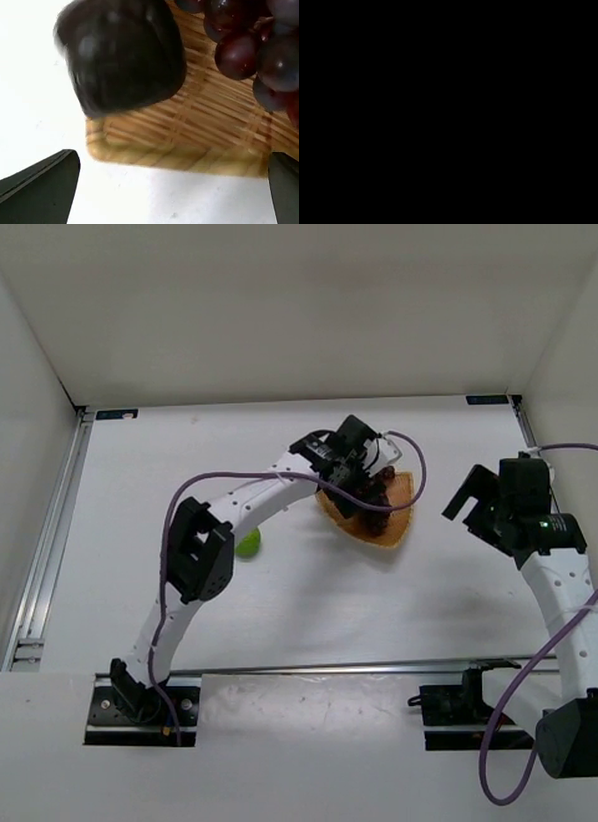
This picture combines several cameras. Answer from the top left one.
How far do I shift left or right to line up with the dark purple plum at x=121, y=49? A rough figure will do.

Maybe 2cm to the left.

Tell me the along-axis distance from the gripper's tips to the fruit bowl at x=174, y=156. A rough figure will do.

Close to 2cm.

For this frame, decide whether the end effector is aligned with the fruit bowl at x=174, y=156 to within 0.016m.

No

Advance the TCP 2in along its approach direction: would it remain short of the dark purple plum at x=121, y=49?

No

